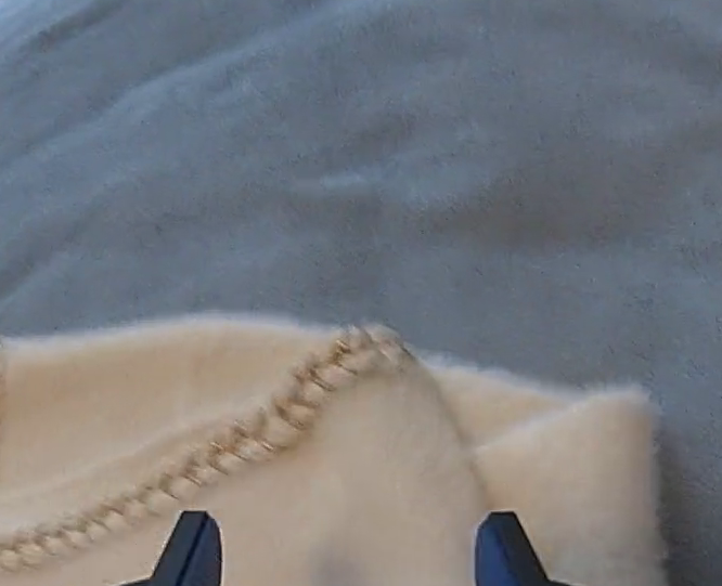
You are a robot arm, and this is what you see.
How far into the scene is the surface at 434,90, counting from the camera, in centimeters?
26.6 cm
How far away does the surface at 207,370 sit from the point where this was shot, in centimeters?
22.0 cm
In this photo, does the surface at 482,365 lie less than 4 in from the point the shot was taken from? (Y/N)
N
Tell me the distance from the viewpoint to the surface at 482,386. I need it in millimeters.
182 mm
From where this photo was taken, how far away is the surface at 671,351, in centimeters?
17.6 cm
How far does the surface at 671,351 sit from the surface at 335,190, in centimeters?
13.9 cm
